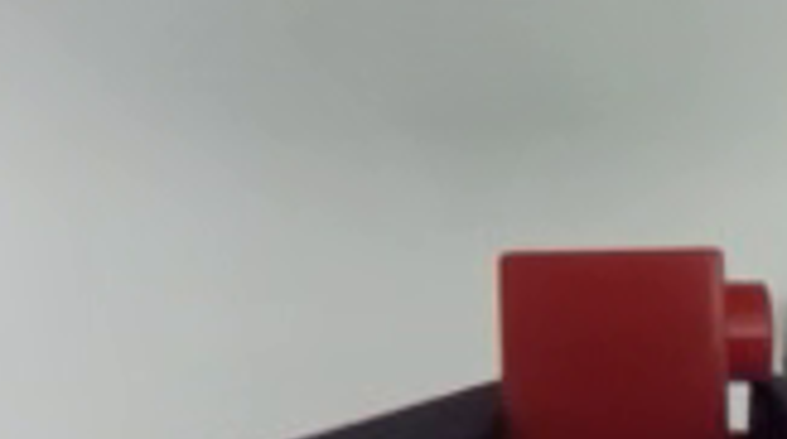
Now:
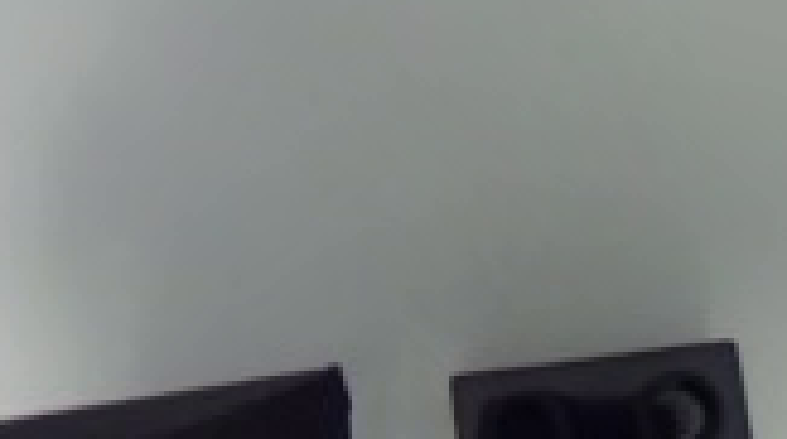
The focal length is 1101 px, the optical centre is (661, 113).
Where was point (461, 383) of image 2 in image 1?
out of view
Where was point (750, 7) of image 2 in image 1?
out of view
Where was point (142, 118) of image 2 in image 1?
[566, 213]
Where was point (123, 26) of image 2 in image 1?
[545, 158]
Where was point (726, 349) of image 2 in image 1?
out of view
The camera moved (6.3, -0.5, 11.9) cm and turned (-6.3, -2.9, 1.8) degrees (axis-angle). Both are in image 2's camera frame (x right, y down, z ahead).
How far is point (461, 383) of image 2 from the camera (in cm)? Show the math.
In image 1: out of view, so can't triangulate
Estimated depth ≈ 11.5 cm
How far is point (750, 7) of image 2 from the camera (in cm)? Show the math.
In image 1: out of view, so can't triangulate
Estimated depth ≈ 15.2 cm
